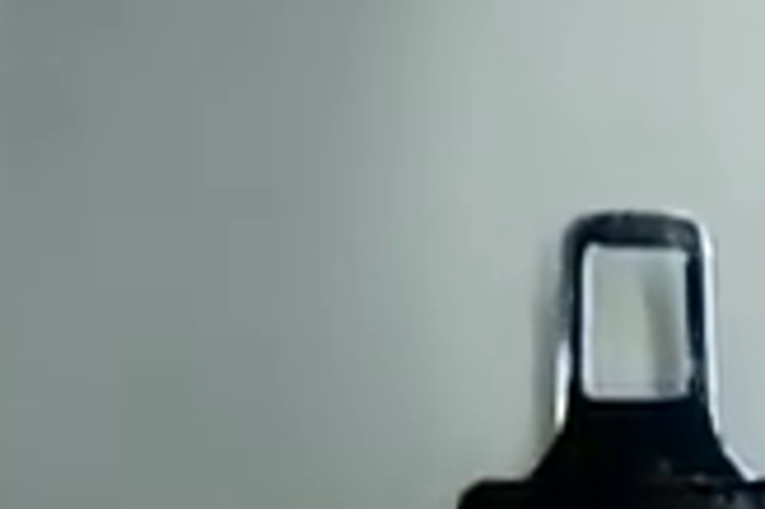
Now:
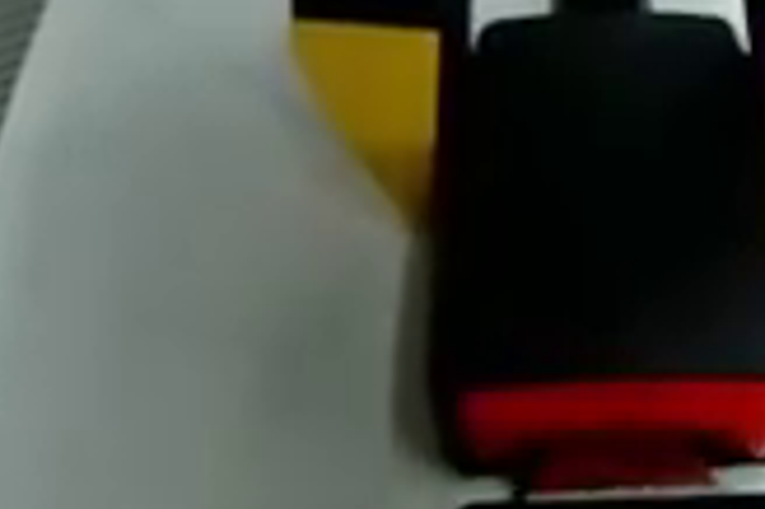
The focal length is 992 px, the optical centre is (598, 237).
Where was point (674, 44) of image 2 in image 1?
out of view
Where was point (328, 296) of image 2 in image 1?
out of view
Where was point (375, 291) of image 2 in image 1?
out of view
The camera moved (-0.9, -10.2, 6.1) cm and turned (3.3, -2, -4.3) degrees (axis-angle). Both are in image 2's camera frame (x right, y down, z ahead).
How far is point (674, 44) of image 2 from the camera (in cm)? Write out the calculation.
In image 1: out of view, so can't triangulate
Depth by eye ≈ 15.3 cm
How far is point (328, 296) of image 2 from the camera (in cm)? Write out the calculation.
In image 1: out of view, so can't triangulate
Depth by eye ≈ 15.7 cm
